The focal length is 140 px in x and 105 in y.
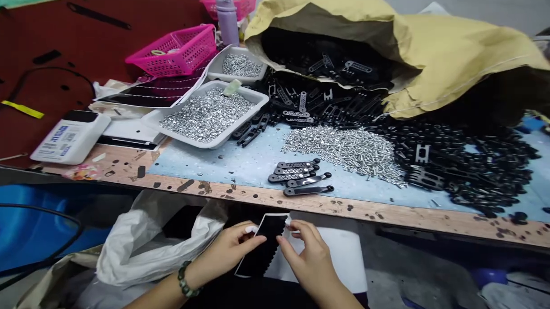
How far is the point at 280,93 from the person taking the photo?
1.260ft

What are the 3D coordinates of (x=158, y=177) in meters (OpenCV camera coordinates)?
(-0.233, 0.060, 0.280)

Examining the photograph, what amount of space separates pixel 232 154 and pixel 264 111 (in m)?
0.180

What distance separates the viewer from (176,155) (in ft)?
1.022

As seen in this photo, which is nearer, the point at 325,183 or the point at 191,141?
the point at 191,141

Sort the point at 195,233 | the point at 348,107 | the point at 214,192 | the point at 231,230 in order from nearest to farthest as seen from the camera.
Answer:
the point at 231,230, the point at 214,192, the point at 195,233, the point at 348,107

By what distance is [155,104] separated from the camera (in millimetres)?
438

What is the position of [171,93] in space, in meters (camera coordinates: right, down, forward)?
(-0.324, -0.252, 0.443)

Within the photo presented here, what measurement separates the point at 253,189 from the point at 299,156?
0.472 ft

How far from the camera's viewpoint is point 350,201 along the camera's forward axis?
0.943 feet

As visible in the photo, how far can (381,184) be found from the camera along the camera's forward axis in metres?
0.316

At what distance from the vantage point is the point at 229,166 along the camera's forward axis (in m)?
0.308

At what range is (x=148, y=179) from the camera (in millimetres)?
277

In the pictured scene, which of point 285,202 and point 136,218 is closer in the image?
point 285,202

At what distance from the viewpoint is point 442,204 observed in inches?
11.85

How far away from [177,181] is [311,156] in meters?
0.296

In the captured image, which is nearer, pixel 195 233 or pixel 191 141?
pixel 191 141

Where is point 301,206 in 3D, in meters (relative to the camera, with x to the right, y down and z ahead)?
(0.051, 0.135, 0.273)

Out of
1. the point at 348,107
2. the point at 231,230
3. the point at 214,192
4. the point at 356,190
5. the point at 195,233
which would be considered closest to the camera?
the point at 231,230

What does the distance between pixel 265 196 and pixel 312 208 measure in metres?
0.095

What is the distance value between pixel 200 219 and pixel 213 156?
235 millimetres

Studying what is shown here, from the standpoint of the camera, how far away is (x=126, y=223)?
0.341 m

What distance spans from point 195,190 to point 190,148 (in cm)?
13.3
